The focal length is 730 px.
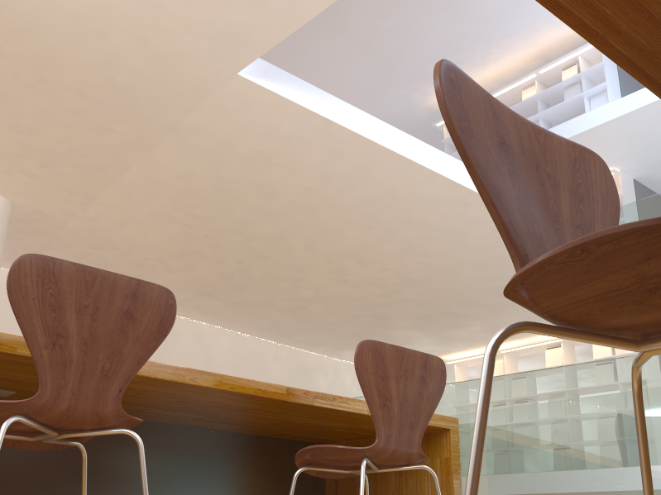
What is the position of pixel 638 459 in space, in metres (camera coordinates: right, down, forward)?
(1.01, 0.70, 2.43)

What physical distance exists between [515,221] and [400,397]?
4.49ft

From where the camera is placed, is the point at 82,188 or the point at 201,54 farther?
the point at 82,188

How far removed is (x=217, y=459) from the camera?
9.58ft

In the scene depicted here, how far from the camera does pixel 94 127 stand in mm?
5590

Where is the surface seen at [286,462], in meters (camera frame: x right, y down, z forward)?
(-0.19, 0.93, 3.14)

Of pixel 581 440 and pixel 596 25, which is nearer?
pixel 596 25

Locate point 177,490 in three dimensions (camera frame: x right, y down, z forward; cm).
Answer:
(-59, 93, 277)

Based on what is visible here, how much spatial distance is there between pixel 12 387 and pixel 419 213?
16.1ft

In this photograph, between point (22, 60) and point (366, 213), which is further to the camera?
point (366, 213)

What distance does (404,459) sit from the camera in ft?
7.01

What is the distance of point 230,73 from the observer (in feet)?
16.6

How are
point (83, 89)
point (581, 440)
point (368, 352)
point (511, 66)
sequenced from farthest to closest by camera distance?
1. point (511, 66)
2. point (83, 89)
3. point (581, 440)
4. point (368, 352)

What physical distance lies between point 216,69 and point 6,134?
1866 millimetres

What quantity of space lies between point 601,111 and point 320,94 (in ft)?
15.0

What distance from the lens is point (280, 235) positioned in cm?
731

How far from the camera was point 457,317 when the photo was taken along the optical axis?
908 centimetres

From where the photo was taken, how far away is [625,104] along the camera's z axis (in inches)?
334

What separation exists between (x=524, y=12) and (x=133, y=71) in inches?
275

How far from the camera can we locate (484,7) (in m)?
10.2

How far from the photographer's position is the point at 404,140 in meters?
5.92

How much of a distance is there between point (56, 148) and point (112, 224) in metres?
1.40

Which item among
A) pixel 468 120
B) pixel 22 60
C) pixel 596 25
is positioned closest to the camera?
pixel 596 25
